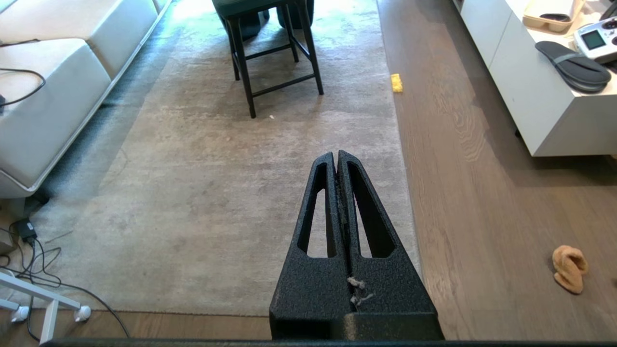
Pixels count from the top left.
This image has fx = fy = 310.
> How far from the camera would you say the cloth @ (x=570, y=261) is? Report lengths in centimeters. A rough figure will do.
101 centimeters, roughly.
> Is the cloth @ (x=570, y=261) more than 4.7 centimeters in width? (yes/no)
yes
